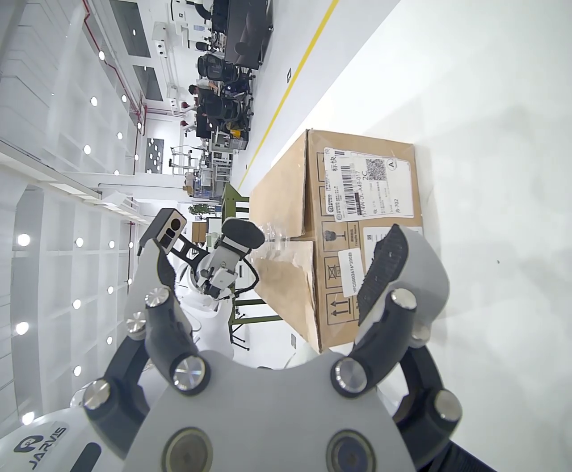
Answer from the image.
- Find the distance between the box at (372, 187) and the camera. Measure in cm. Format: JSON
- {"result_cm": 24.9}
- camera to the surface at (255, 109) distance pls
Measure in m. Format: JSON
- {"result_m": 3.809}
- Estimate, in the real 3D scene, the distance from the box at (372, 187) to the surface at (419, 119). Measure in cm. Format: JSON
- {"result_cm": 12.4}
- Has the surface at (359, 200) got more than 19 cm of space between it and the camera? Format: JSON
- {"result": true}
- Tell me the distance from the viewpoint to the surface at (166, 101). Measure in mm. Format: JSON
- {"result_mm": 5537}
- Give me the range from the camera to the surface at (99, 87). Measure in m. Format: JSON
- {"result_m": 4.435}
